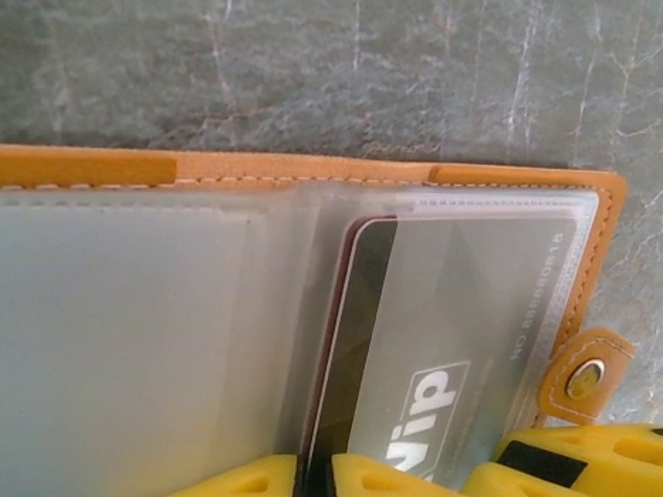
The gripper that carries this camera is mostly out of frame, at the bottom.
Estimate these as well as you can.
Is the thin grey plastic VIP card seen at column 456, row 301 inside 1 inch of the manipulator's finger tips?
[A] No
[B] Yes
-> A
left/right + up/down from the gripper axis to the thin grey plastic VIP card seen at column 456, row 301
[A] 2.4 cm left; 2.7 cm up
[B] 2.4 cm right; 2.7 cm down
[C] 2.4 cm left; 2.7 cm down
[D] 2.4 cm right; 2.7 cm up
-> D
